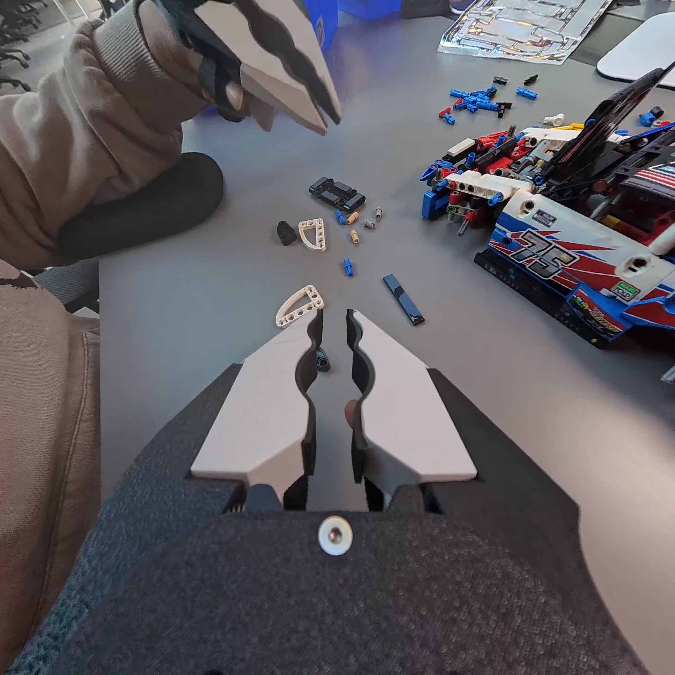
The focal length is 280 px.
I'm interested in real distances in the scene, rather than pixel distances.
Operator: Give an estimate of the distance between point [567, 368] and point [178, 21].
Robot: 318 millimeters
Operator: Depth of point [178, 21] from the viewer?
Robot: 175 millimeters
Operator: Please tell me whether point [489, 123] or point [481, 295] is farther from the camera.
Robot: point [489, 123]
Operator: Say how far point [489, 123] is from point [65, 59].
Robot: 389 millimeters
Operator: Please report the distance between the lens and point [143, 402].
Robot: 205 millimeters
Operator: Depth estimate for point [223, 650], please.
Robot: 38 millimeters
